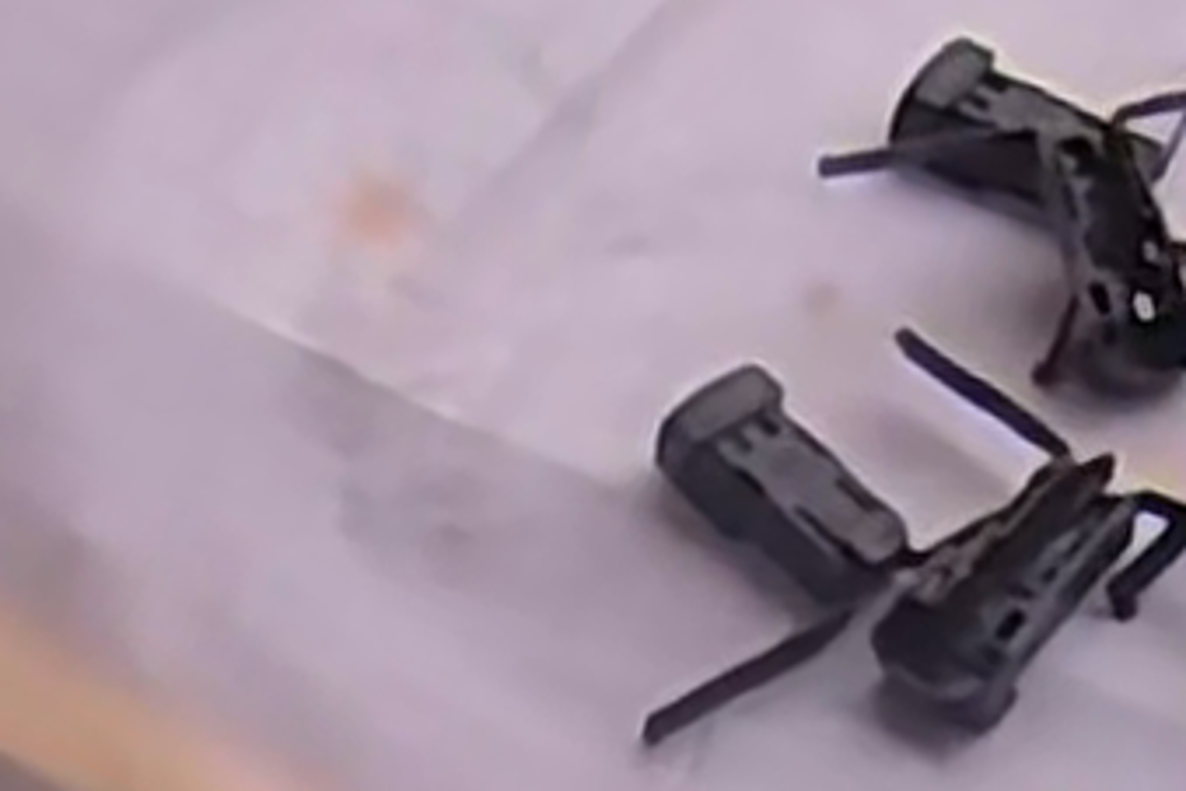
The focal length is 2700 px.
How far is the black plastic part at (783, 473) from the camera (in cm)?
41.8
